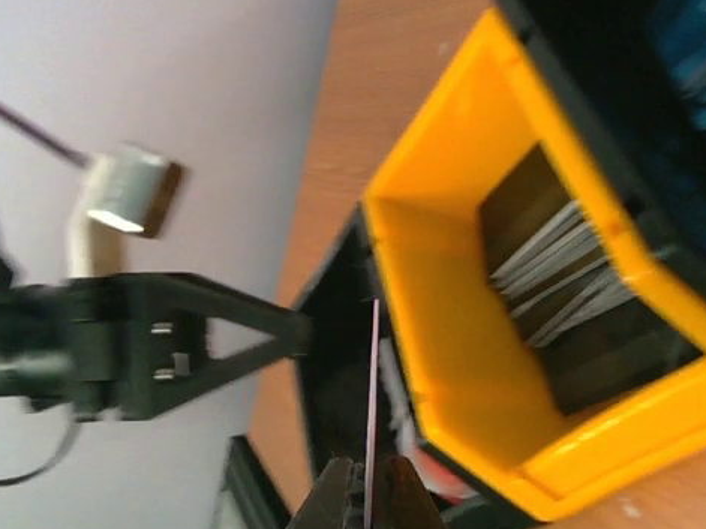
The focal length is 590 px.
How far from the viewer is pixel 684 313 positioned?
0.542ft

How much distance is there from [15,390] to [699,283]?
297 mm

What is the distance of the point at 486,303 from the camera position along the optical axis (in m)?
0.297

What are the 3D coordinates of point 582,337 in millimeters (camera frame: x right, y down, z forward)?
(105, 34, 264)

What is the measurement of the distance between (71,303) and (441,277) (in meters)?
0.173

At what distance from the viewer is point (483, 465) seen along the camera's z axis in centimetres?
23.7

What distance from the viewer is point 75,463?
667 millimetres

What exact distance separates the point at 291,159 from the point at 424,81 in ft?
0.969

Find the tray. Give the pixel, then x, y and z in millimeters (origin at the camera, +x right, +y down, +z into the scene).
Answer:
[667,439], at (107, 60, 194)

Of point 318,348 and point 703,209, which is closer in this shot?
point 703,209

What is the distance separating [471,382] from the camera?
25.9 centimetres

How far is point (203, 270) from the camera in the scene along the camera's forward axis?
27.04 inches

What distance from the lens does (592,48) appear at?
22.0 cm

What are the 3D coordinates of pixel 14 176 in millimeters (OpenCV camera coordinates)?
(-332, -86, 581)

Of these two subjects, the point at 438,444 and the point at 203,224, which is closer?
the point at 438,444

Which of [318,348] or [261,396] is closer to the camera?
[318,348]

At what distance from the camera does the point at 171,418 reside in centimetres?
70.5

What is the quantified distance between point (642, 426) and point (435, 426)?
0.079 m
